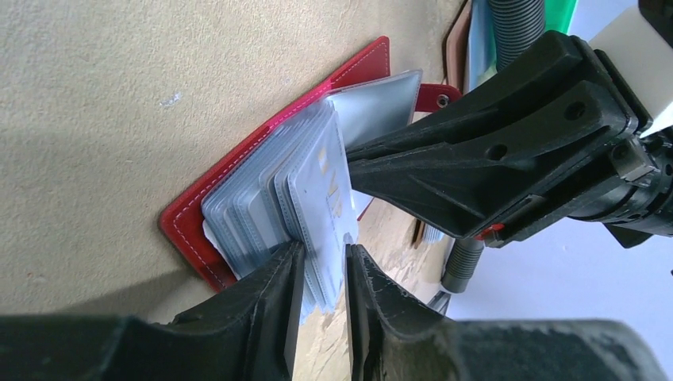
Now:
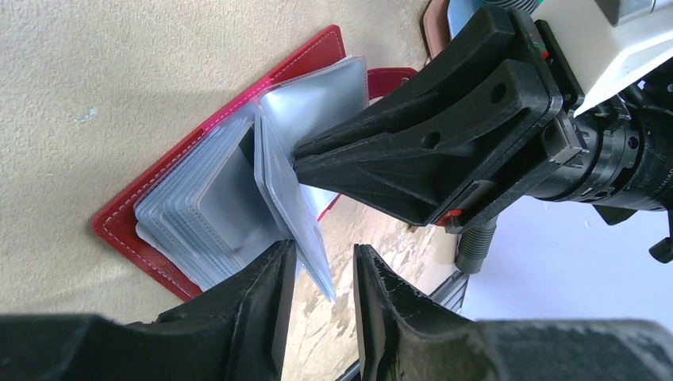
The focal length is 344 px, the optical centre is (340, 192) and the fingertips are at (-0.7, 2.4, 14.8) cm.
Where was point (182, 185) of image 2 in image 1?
[247, 182]
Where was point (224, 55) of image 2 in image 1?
[294, 53]
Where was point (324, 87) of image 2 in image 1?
[378, 97]
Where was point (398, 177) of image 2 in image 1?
[447, 188]
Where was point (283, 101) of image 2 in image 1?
[340, 106]
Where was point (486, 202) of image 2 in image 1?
[536, 217]
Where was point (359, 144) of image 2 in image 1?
[417, 151]
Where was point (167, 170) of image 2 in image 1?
[235, 166]
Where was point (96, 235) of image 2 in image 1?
[162, 232]
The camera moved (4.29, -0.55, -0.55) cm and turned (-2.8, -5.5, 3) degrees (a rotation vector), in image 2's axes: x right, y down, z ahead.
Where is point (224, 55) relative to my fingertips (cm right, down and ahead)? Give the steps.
Same point in image 1: (294, 53)
Lens distortion: small
Without the rotation = (294, 53) rotated by (2.8, 5.5, -3) degrees = (319, 36)
Disparity in x = 319 - 224 = 95 px
Pixels from centre = 319 - 340 = -21 px
Depth = (focal length * move right - pixels from centre * move ahead) / disparity = (344 * 4.29 - (-21) * (-0.55)) / 95 = (1475.76 - 11.55) / 95 = 1464.21 / 95 = 15.4 cm
Right of the camera = (x - centre x) * depth / focal length = (224 - 340) * 15.4 / 344 = -5.2 cm
Down from the camera = (y - centre y) * depth / focal length = (55 - 192) * 15.4 / 344 = -6.1 cm
From the fingertips = (right, down, depth) - fingertips = (-5.2, -6.1, 15.4) - (-0.7, 2.4, 14.8) = (-4.5, -8.5, 0.6) cm
Would closing now pinch that exact spot? no
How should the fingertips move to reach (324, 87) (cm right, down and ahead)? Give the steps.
Same point in image 1: (378, 97)
Lens distortion: small
Without the rotation = (378, 97) rotated by (2.8, 5.5, -3) degrees = (407, 74)
Disparity in x = 407 - 324 = 83 px
Pixels from centre = 407 - 340 = 67 px
Depth = (focal length * move right - pixels from centre * move ahead) / disparity = (344 * 4.29 - 67 * (-0.55)) / 83 = (1475.76 - (-36.85)) / 83 = 1512.61 / 83 = 18.2 cm
Right of the camera = (x - centre x) * depth / focal length = (324 - 340) * 18.2 / 344 = -0.8 cm
Down from the camera = (y - centre y) * depth / focal length = (87 - 192) * 18.2 / 344 = -5.6 cm
From the fingertips = (right, down, depth) - fingertips = (-0.8, -5.6, 18.2) - (-0.7, 2.4, 14.8) = (-0.1, -8.0, 3.4) cm
Would closing now pinch that exact spot? no
